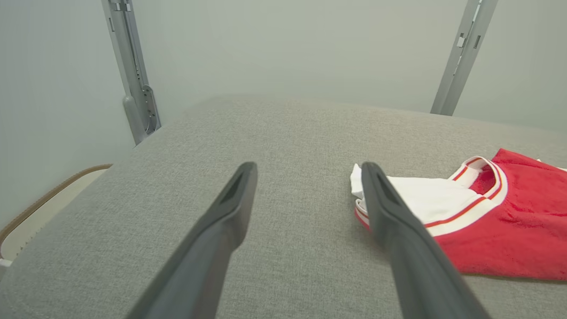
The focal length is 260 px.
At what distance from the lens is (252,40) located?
788 mm

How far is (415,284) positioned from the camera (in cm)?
6.1

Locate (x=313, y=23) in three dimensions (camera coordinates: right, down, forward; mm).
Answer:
(86, -389, 735)

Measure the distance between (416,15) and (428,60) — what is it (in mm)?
132

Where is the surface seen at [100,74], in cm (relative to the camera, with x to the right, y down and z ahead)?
(-47.8, -22.3, 69.7)

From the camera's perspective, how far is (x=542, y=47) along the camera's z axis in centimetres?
65.2

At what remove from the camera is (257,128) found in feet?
1.357

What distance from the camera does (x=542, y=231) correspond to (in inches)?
8.43

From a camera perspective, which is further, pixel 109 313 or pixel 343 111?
pixel 343 111

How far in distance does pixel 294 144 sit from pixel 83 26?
625 mm

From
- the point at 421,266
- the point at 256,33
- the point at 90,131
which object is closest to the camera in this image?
the point at 421,266

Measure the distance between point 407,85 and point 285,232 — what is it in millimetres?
713

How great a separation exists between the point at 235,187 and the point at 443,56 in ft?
2.779

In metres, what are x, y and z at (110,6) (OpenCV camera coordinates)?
(-0.465, -0.413, 0.707)

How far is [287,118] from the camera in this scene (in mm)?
447

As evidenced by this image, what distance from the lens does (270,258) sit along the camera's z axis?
233 millimetres

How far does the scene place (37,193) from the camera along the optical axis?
54.5cm

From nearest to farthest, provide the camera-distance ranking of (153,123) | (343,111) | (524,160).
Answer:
(524,160), (343,111), (153,123)

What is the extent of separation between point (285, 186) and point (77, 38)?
654mm

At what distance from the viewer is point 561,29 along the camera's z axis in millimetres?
620

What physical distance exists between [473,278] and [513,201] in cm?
10.1

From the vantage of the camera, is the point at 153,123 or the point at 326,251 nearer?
the point at 326,251
